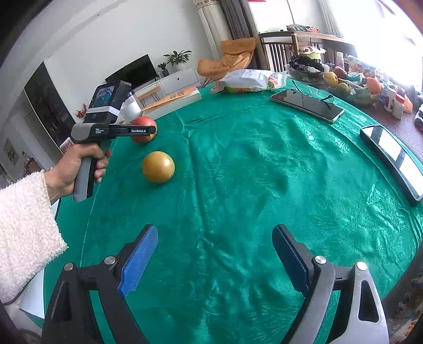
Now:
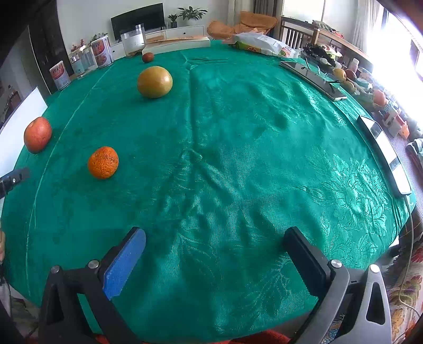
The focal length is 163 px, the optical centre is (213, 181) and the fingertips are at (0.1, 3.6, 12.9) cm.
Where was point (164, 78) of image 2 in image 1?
[165, 164]
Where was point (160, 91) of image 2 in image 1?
[165, 176]
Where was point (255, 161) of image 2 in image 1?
[260, 237]
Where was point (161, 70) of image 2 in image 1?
[161, 156]
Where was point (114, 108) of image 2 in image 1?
[130, 194]
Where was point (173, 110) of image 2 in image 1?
[182, 195]
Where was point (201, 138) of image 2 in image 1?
[211, 224]
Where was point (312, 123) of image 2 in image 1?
[313, 169]
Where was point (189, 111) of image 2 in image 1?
[196, 194]
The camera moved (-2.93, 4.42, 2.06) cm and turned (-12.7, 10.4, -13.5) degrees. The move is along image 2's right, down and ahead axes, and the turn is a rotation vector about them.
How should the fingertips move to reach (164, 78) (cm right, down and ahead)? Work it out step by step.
Same point in image 1: (165, 164)
Lens distortion: too large to triangulate
Estimated depth ≈ 17.5 cm
Right of the camera ≈ -6.4 cm
Down from the camera ≈ -13.5 cm
Offset = (right, down, depth) - fingertips = (-6.4, -13.5, 17.5) - (0.1, 3.6, 12.9) = (-6.5, -17.1, 4.6) cm
Would closing now pinch that exact spot? no
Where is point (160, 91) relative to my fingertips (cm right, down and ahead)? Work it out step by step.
Same point in image 1: (165, 176)
Lens distortion: too large to triangulate
Estimated depth ≈ 18.2 cm
Right of the camera ≈ -7.0 cm
Down from the camera ≈ -11.9 cm
Offset = (right, down, depth) - fingertips = (-7.0, -11.9, 18.2) - (0.1, 3.6, 12.9) = (-7.1, -15.5, 5.3) cm
Would closing now pinch that exact spot? no
